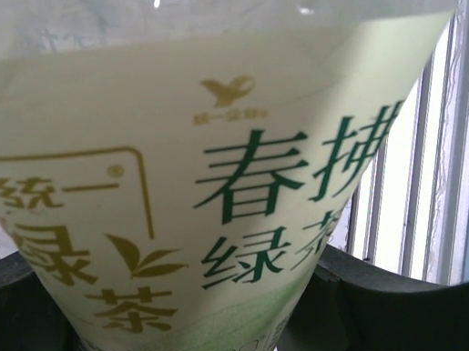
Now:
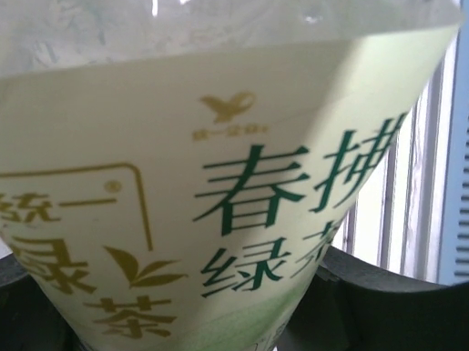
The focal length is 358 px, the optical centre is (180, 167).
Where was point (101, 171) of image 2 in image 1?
moved
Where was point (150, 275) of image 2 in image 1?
moved
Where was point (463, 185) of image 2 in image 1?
out of view
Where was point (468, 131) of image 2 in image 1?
out of view
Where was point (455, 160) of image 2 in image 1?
out of view
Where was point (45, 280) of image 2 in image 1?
on the gripper
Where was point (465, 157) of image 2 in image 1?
out of view
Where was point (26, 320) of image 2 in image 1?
on the gripper
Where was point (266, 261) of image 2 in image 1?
on the gripper
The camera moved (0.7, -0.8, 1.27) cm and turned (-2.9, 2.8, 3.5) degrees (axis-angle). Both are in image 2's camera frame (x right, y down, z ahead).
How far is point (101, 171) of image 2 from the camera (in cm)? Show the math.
Match in image 1: it moved, so can't triangulate
Depth by eye ≈ 4.8 cm
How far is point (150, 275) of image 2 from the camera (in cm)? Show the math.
Match in image 1: it moved, so can't triangulate
Depth by eye ≈ 6.2 cm
